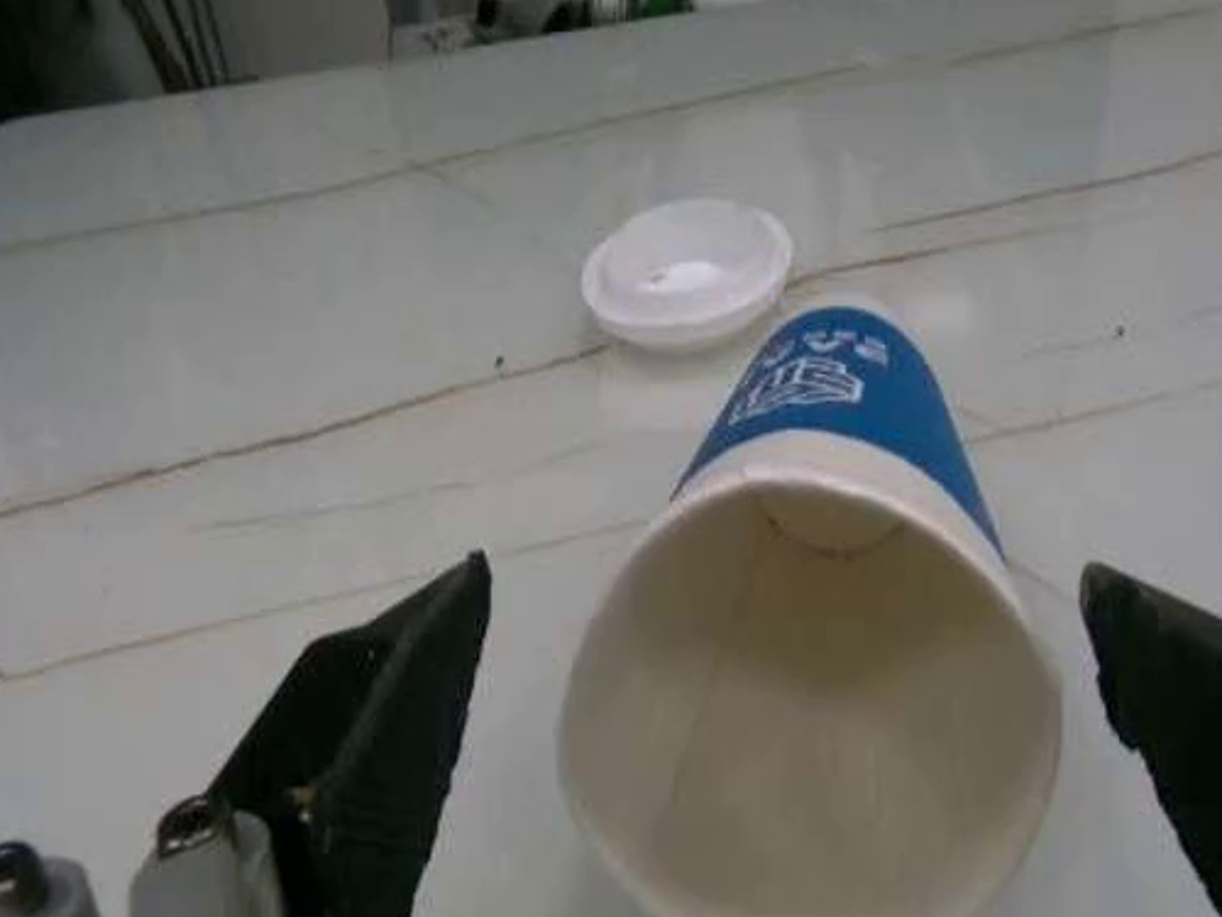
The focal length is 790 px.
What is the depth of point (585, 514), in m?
0.269
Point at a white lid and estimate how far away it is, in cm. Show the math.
Pixel: (690, 272)
Endpoints: (582, 273), (788, 273)
Size in the image = 788 - 582 = 206 px
Real size ~ 9.4 cm
Distance = focal length * real size / size in the image = 790 * 9.4 / 206 = 36.0 cm
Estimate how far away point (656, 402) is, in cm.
30.8
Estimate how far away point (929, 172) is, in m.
0.413
